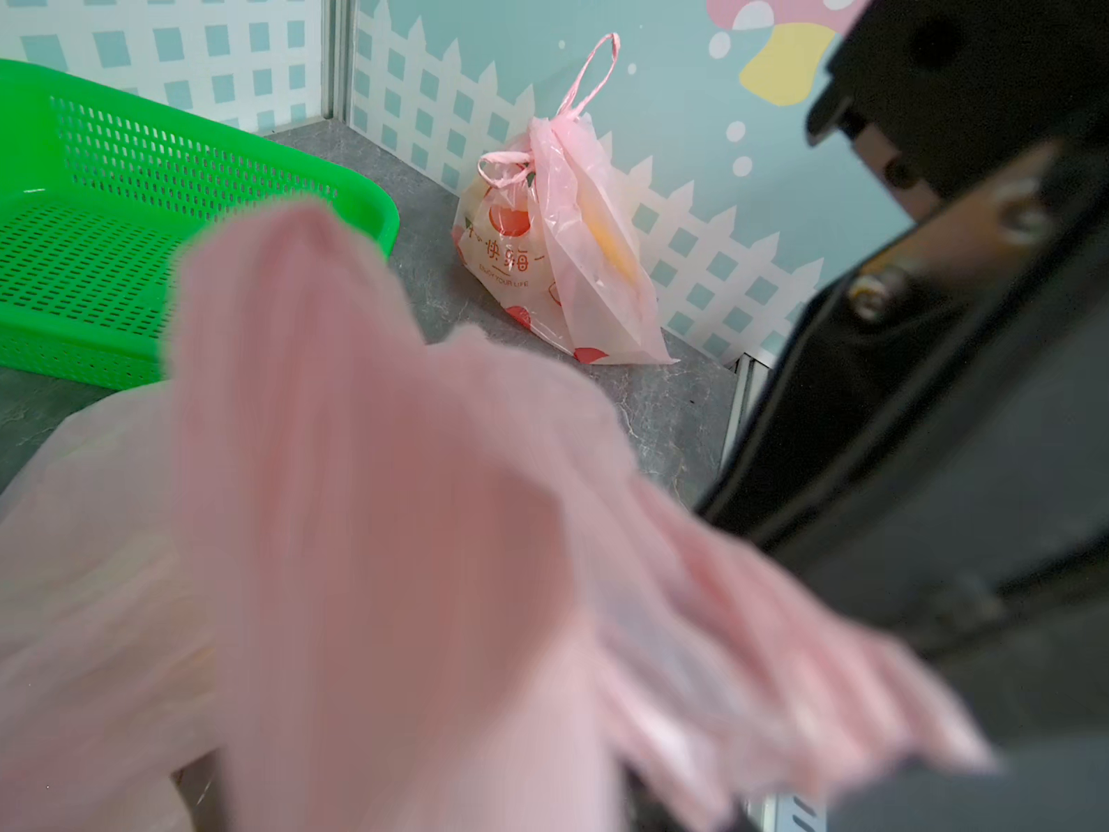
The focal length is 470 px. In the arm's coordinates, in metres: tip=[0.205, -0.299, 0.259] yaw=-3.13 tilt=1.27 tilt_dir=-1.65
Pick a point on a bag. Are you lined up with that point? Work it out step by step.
Bag: pixel (545, 233)
Spot straight below the gripper: (395, 822)
Gap right in the image ~ 0.064 m
Gap up in the image ~ 0.415 m
Image right, in the arm's axes = (cos(yaw), sin(yaw)) = (cos(-3.13), sin(-3.13)) = (-1.000, -0.012)
Image up, in the arm's axes = (-sin(yaw), cos(yaw)) = (0.012, -1.000)
Move = gap right * image right + gap up * image up = 0.064 * (-1.000, -0.012) + 0.415 * (0.012, -1.000) = (-0.059, -0.416) m
New position = tip + move = (0.205, -0.299) + (-0.059, -0.416) = (0.146, -0.715) m
Distance to move = sqrt((-0.059)**2 + (-0.416)**2) = 0.420 m
Lined up (within 0.02 m)? 0.420 >= 0.02, so no
